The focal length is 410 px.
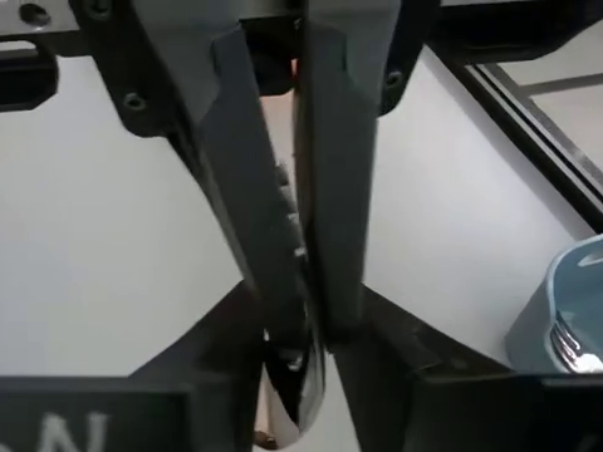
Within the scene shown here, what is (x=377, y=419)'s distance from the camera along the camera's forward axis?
7.8 centimetres

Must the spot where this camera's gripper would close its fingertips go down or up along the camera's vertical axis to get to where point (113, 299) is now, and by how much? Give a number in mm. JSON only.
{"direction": "down", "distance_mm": 33}

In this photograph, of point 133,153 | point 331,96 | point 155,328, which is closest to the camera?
point 331,96

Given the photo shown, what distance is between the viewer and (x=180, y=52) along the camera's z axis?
67 millimetres

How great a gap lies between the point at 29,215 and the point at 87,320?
0.11 m

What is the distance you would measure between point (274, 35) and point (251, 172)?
0.06 m

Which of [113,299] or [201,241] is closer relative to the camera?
[113,299]

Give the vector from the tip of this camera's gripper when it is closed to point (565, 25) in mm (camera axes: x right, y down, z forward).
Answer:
(72, -73, 8)

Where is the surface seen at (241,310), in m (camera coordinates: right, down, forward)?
(-0.012, 0.017, 0.080)

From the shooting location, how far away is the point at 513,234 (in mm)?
328

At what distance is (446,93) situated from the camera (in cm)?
42.3

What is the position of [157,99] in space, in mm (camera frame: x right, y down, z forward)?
(-35, -31, 96)

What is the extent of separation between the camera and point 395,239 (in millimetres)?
317

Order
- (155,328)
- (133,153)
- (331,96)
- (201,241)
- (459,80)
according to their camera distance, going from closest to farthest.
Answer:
1. (331,96)
2. (155,328)
3. (201,241)
4. (133,153)
5. (459,80)

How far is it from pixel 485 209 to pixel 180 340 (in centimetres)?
32.2

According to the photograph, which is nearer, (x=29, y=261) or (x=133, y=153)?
(x=29, y=261)

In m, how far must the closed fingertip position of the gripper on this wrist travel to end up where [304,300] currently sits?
0.04

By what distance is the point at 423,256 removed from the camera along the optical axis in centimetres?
31.0

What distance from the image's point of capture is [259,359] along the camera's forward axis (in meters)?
0.08

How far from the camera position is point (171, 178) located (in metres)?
0.33

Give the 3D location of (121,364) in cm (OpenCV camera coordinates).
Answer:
(-11.3, 8.7, 24.6)

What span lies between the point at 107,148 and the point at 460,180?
0.31 metres

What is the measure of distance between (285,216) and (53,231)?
297mm

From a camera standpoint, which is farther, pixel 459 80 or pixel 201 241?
pixel 459 80

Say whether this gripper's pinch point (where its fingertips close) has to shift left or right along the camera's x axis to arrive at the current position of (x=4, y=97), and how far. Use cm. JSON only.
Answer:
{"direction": "left", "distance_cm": 8.6}

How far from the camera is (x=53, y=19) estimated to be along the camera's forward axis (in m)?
0.09
